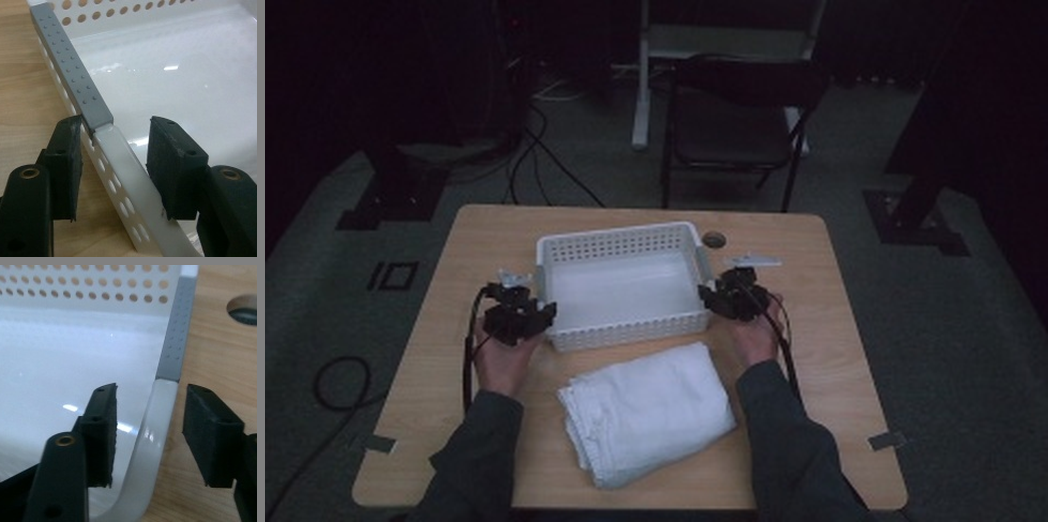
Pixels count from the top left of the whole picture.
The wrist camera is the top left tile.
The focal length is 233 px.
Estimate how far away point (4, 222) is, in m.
0.05
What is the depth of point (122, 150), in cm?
9.9
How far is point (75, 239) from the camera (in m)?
0.14
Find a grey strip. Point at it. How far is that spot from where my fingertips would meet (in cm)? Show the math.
Where the fingertips would meet: at (113, 143), depth ≈ 11.4 cm
Grey strip: at (68, 59), depth ≈ 13.5 cm
Forward = object depth − fingertip depth = 13.5 − 11.4 = 2.1 cm
Right of the fingertips ≈ -2.5 cm
Down from the fingertips ≈ -4.8 cm
Distance = √(forward² + right² + down²) = √(2.1² + (-2.5)² + (-4.8)²) = 5.8 cm
